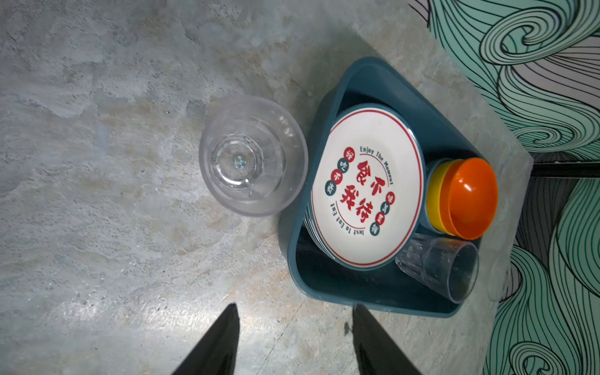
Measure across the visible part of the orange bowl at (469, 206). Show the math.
Actual size ≈ 11.3 cm
Edge pixels: (469, 159), (469, 240)
Size in the image = 240 - 159 = 81 px
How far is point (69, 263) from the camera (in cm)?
18.2
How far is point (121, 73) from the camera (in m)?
0.188
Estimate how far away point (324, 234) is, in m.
0.248
